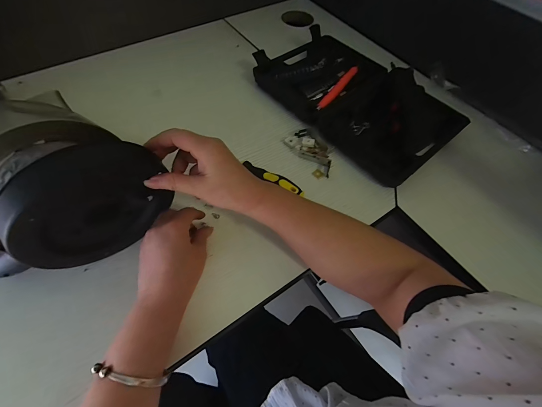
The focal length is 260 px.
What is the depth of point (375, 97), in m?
0.437
